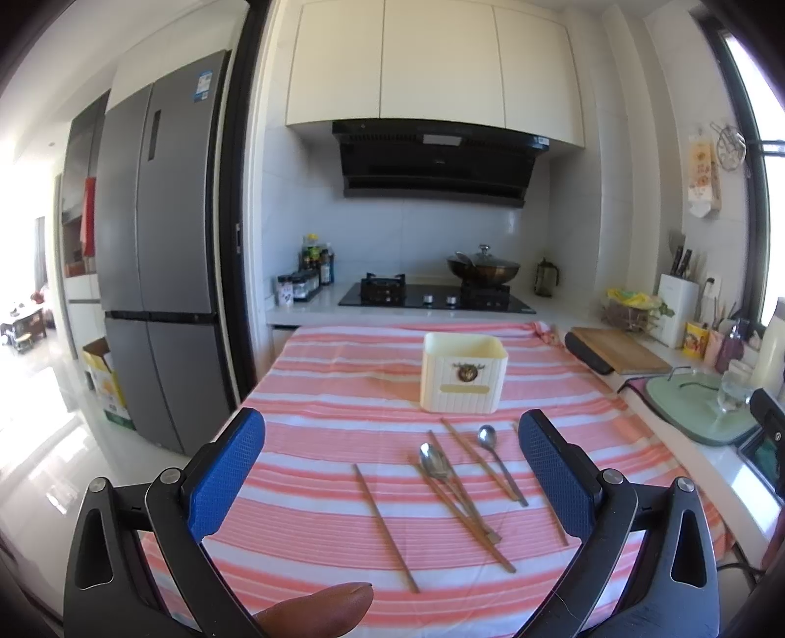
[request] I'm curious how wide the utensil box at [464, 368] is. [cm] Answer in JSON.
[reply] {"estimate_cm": 15.8}
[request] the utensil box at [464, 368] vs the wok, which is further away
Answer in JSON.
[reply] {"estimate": "wok"}
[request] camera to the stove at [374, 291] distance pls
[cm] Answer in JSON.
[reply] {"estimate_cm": 121.6}
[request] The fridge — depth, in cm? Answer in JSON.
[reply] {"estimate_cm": 78.7}
